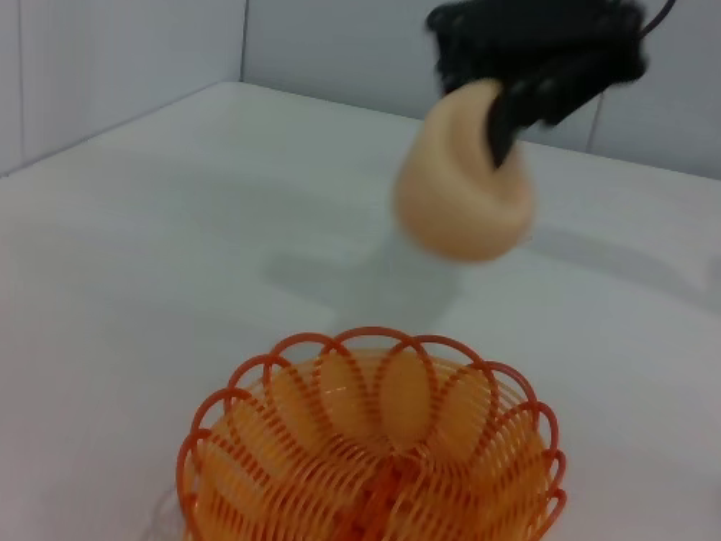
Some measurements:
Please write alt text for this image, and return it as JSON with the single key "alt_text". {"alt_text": "A black gripper holding a peach-coloured, rounded object over an orange basket on a white surface"}
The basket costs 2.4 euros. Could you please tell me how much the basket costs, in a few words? 2.4 euros
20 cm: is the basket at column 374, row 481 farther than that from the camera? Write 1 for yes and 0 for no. 1
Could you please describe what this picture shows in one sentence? A black gripper holds a blurry, peach-coloured, rounded object above an orange woven basket with a looped rim, which sits on a white surface.
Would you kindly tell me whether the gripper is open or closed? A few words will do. Closed around an object
